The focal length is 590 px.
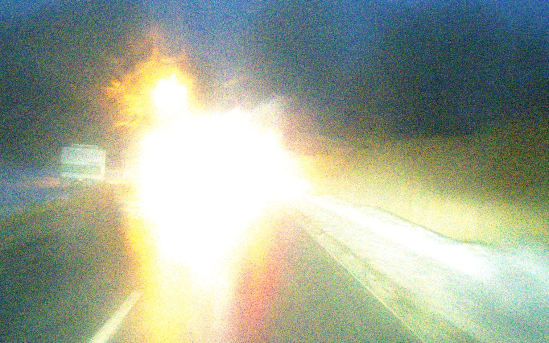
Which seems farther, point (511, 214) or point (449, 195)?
point (449, 195)

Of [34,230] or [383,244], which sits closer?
[383,244]

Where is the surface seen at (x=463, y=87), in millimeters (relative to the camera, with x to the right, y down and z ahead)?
(19997, -8439, 62806)

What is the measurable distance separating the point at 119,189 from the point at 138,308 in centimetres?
2286

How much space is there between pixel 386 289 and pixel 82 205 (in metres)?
15.9

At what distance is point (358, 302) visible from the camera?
276 inches

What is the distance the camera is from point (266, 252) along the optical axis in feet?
35.9

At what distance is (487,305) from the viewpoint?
6.35 m

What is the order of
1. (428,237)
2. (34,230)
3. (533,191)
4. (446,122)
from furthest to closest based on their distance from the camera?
(446,122) → (34,230) → (428,237) → (533,191)

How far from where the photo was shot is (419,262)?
31.1ft

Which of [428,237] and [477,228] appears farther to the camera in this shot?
[428,237]

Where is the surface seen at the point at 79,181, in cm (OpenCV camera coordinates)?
(-1033, 51, 3075)

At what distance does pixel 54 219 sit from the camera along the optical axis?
52.2ft

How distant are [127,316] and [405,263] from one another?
15.1ft

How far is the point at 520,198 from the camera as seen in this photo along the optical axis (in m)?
9.25

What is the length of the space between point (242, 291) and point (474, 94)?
67.8 meters

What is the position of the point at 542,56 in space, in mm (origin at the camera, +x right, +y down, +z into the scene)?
(25746, -10579, 57401)

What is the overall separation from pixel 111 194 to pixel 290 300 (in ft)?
68.0

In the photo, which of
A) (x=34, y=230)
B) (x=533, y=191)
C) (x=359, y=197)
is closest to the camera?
(x=533, y=191)

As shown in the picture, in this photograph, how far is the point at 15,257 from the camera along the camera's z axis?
9.78 metres

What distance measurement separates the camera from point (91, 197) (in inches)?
910

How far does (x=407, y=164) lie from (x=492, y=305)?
9440 millimetres

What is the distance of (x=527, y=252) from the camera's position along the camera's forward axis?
8.98 m
